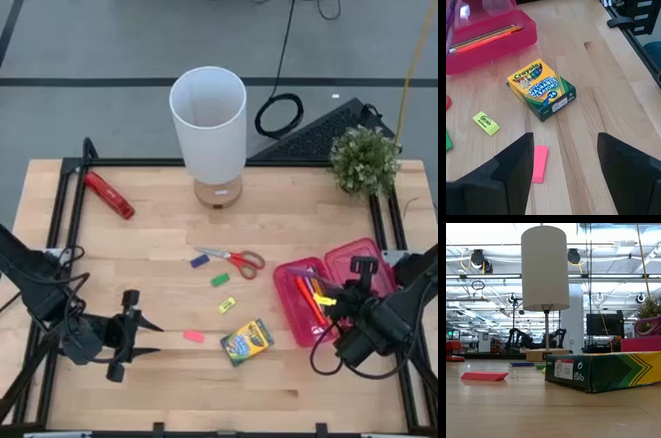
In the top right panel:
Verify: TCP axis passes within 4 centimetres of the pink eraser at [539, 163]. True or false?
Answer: false
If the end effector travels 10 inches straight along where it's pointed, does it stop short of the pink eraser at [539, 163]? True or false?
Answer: false
